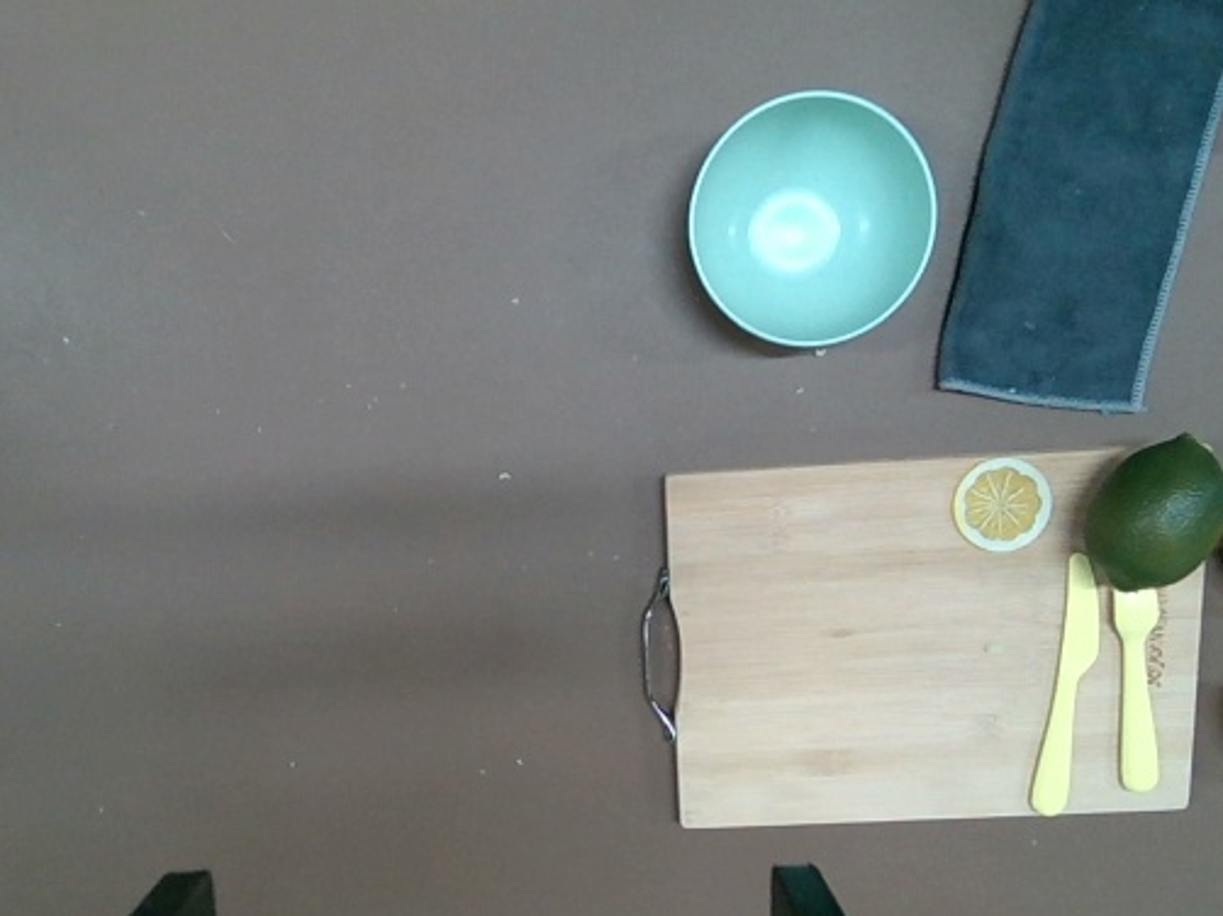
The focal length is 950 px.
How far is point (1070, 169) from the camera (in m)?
0.541
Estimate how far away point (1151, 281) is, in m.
0.552
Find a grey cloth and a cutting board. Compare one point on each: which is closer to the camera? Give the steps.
Grey cloth: at (1124, 59), depth ≈ 52.9 cm
Cutting board: at (870, 656), depth ≈ 60.0 cm
Compare the depths: 52.9 < 60.0
Closer: grey cloth
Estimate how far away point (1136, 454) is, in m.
0.534
